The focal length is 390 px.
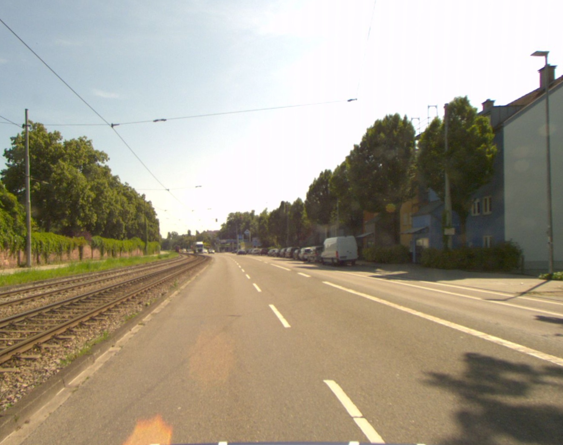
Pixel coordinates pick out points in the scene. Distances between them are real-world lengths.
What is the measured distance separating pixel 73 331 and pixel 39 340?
697 mm

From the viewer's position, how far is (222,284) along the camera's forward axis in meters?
16.9

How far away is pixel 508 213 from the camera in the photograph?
27370 millimetres

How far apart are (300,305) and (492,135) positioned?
20439 millimetres

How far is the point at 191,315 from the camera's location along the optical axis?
368 inches

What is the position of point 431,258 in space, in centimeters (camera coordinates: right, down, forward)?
(977, 257, 2806)

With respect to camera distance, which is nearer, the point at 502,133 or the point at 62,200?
the point at 502,133

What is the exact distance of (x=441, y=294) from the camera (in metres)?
14.4

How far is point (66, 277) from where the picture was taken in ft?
62.3

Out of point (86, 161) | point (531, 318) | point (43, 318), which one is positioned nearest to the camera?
point (43, 318)

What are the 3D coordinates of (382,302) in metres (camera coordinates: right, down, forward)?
(2.78, 2.33, 11.62)

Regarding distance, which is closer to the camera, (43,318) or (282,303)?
(43,318)

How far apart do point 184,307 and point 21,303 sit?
512 cm

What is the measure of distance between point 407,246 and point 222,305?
110ft

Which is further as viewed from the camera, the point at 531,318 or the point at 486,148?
the point at 486,148

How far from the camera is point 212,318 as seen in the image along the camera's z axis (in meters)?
8.87

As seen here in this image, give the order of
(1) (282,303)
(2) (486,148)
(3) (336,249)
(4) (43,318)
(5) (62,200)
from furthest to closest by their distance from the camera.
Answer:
(5) (62,200) > (3) (336,249) > (2) (486,148) > (1) (282,303) > (4) (43,318)

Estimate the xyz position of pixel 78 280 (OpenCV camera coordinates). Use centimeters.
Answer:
(-1041, 293, 1820)

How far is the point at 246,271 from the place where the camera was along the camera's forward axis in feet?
84.3

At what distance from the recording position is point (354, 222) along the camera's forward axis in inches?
1932

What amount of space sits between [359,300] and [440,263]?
1716cm

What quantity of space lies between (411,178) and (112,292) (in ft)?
91.0

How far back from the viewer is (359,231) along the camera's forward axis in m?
53.4
